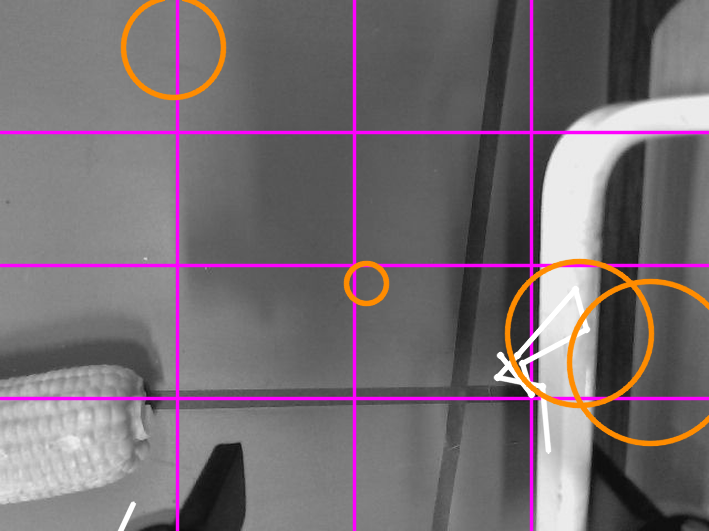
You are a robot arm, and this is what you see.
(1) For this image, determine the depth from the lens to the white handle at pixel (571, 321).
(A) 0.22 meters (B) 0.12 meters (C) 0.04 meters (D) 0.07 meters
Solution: B
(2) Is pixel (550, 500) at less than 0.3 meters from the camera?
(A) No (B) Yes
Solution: B
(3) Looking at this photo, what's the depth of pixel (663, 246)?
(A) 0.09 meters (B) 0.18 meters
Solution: B
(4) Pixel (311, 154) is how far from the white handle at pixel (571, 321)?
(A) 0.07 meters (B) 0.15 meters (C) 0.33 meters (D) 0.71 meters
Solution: B
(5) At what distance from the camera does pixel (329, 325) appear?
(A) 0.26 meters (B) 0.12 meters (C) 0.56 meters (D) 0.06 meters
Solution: A
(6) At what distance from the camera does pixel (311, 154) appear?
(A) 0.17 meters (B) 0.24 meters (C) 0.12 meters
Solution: B
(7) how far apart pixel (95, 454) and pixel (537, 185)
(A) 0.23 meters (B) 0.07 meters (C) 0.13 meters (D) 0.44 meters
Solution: A
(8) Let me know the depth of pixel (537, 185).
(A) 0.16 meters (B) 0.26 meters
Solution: B
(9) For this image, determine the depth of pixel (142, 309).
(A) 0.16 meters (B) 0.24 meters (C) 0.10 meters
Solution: B
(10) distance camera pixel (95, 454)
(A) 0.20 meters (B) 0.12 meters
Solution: A
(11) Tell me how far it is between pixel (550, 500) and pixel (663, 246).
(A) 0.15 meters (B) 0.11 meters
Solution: B
